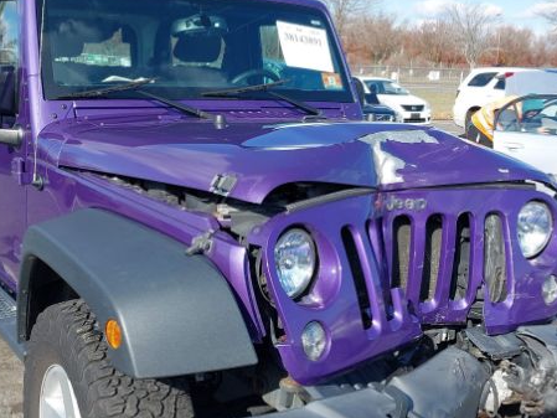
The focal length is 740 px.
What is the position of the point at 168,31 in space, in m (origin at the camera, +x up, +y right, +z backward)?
(0.86, -0.53, -3.57)

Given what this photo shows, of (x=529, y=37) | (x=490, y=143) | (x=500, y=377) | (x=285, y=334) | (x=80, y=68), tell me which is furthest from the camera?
(x=529, y=37)

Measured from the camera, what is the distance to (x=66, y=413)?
8.03 ft

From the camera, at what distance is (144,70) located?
345 centimetres

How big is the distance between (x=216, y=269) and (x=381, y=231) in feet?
1.90

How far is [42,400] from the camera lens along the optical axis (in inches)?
102

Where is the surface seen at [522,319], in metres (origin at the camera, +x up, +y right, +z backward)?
(-0.39, 0.86, -2.66)

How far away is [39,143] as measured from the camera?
3.17m

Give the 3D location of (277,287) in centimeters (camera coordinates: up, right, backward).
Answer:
(-22, 0, -210)

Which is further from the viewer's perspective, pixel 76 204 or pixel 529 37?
pixel 529 37

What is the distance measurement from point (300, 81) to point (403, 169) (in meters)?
1.58

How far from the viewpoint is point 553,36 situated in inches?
1425

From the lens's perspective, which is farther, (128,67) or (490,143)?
(490,143)

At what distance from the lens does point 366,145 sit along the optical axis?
2523 mm

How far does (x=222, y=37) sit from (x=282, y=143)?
1352 mm

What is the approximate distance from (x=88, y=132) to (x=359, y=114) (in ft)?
5.19

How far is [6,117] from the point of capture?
11.2 ft

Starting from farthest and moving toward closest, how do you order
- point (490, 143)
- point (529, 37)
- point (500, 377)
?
point (529, 37), point (490, 143), point (500, 377)

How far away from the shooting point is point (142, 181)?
2.74 meters

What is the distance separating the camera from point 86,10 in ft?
11.2

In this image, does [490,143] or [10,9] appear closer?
[10,9]

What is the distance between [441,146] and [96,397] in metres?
1.47

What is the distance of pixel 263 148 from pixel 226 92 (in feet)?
3.81
